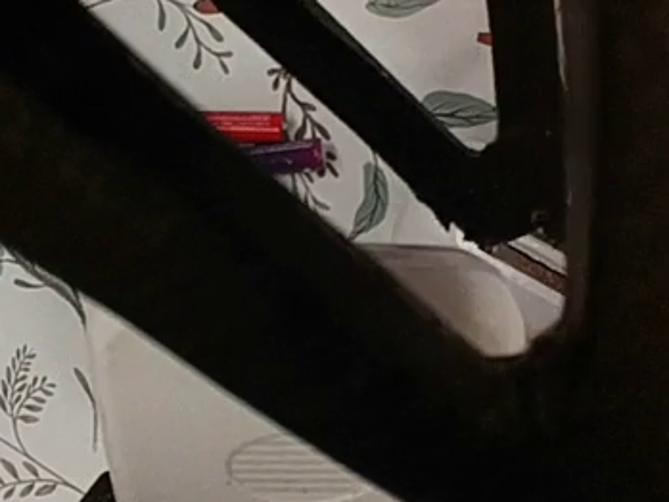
Prompt: Identify whichever of the spot at x=123, y=378 and the spot at x=56, y=343 lies farther from the camera.
Response: the spot at x=56, y=343

Prompt: Quick check: how far is the spot at x=276, y=144 from the spot at x=209, y=451?
Response: around 140 mm

Prompt: How far do you reckon the spot at x=123, y=378 is from the spot at x=407, y=68?
Response: around 168 mm

Prompt: Depth to the spot at x=459, y=79, please.
Response: around 213 mm

Prompt: which of the spot at x=510, y=207 and the spot at x=209, y=451 does the camera see from farther away
Response: the spot at x=510, y=207

Prompt: Compute the depth of the spot at x=407, y=68 in camera coordinates.
Response: around 214 mm

Prompt: Tell me the distance from the viewpoint to the spot at x=276, y=144.
Response: around 203 mm

Prompt: Quick check: how far is the spot at x=459, y=79 from the spot at x=56, y=343?
Response: around 159 mm

